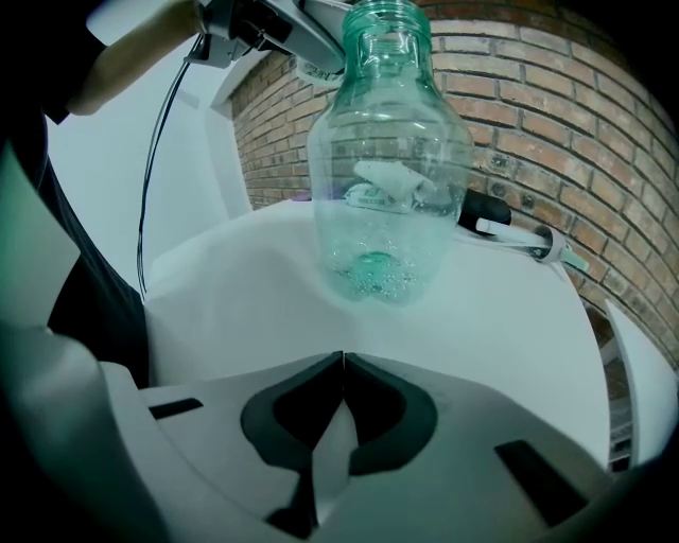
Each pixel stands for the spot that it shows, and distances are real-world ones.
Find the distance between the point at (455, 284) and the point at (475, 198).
8.2 in
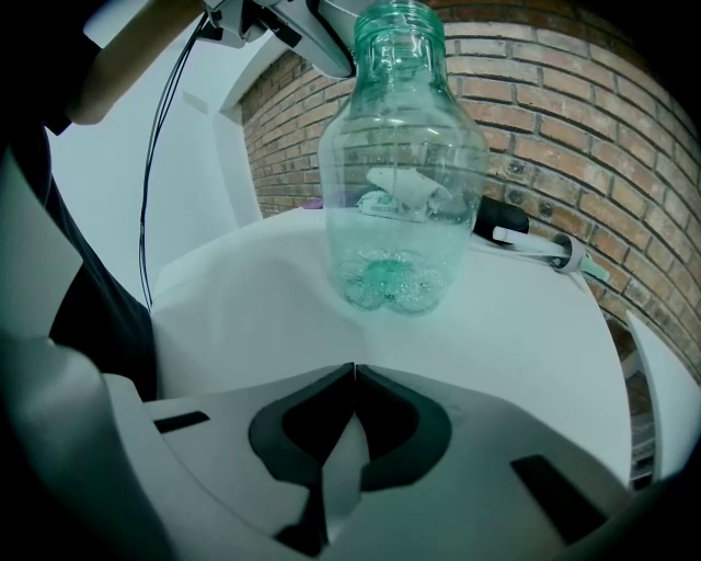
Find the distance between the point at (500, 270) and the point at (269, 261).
13.3 in
